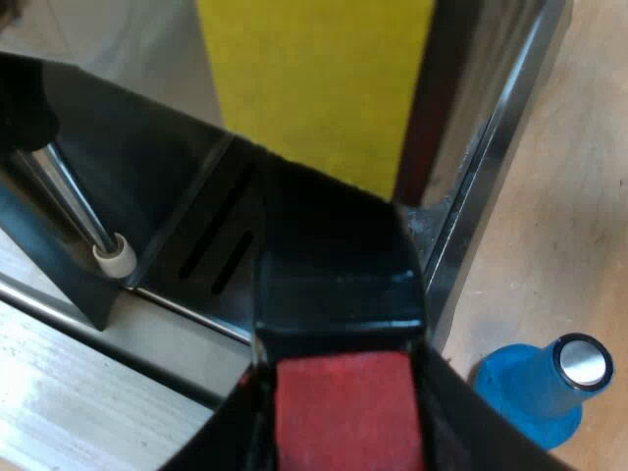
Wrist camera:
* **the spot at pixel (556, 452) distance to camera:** 28.2 centimeters.
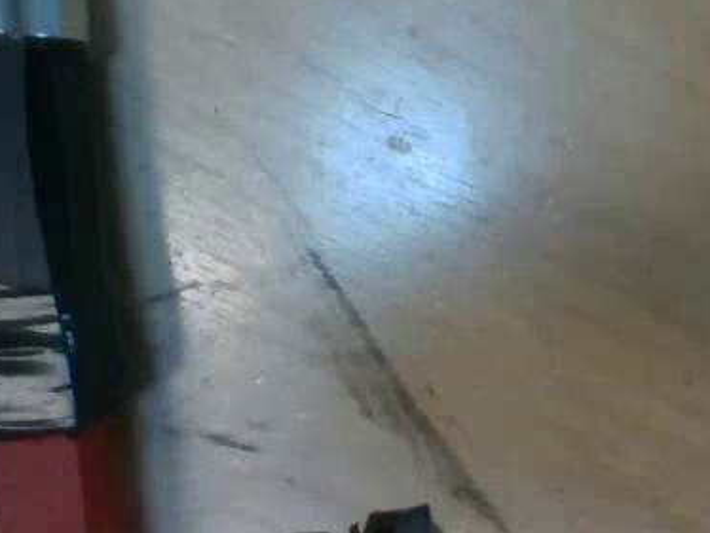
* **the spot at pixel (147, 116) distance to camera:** 21.7 centimeters.
